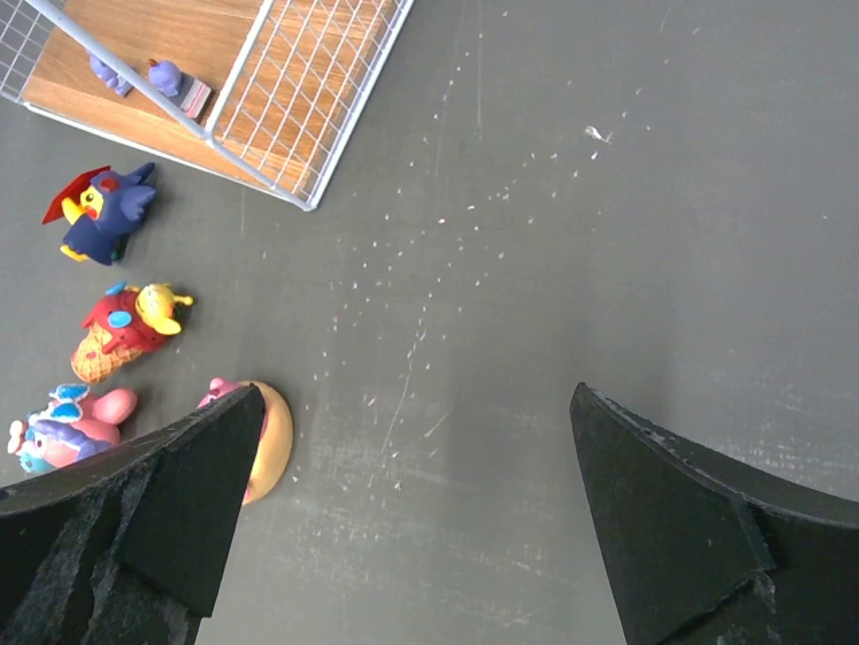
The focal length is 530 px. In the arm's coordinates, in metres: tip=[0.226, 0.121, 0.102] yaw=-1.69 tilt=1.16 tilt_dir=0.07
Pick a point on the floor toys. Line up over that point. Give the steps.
Floor toys: at (126, 329)
Where the gripper would land: (498, 420)
Error right in the picture ≈ -0.196 m
Error up in the picture ≈ 0.049 m
Picture right, in the arm's axes = (cos(yaw), sin(yaw)) = (cos(-1.69), sin(-1.69)) = (-0.119, -0.993)
Picture up, in the arm's axes = (-sin(yaw), cos(yaw)) = (0.993, -0.119)
Move = error right × picture right + error up × picture up = -0.196 × (-0.119, -0.993) + 0.049 × (0.993, -0.119) = (0.072, 0.189) m
New position = tip + move = (0.226, 0.121) + (0.072, 0.189) = (0.298, 0.310) m
Length of the move = √(0.072² + 0.189²) = 0.202 m
Lined up before moving (within 0.02 m)? 0.202 ≥ 0.02, so no
